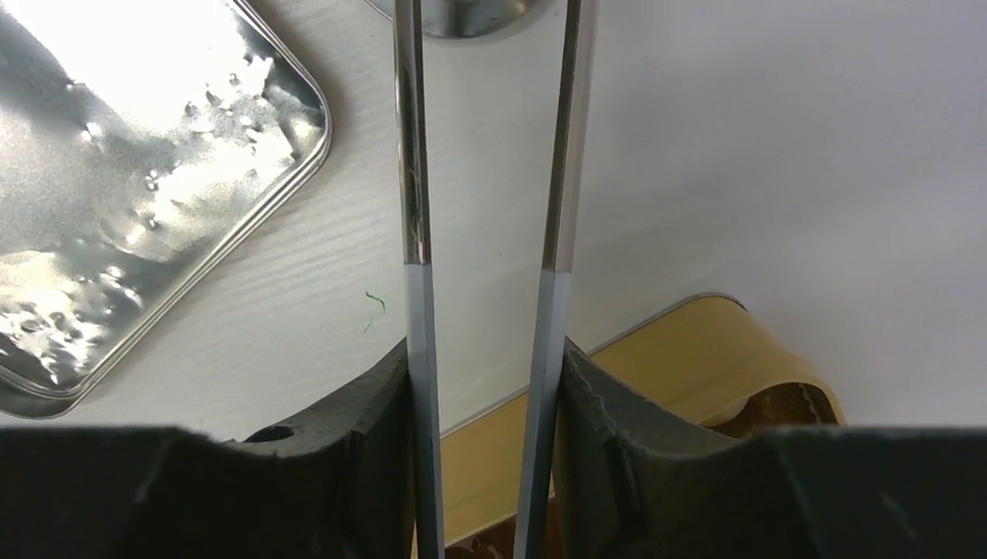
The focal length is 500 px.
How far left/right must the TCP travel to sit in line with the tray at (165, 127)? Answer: Left by 10.5 cm
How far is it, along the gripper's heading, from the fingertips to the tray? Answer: 6.1 cm
